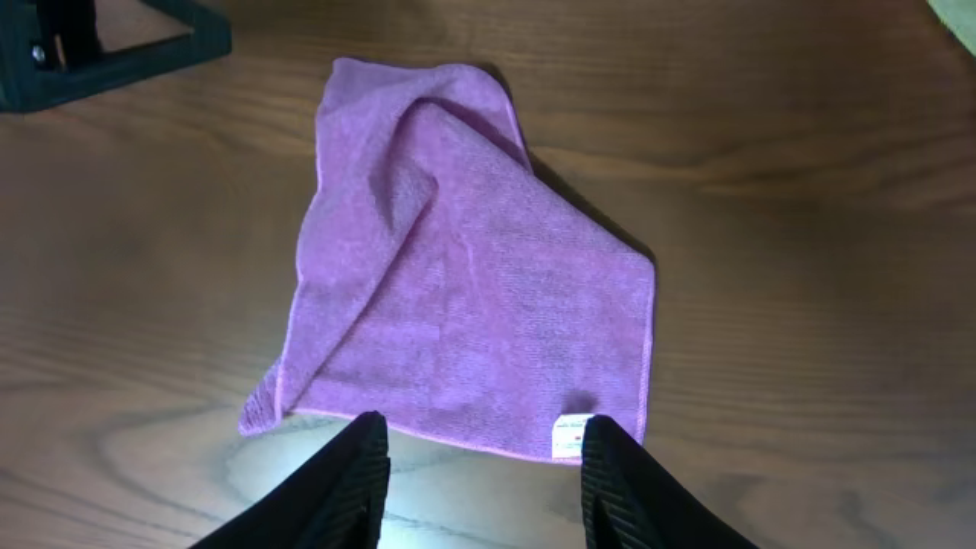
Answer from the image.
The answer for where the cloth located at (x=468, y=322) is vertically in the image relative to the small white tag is up.
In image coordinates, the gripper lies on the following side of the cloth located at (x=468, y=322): right.
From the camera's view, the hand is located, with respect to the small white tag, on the left.
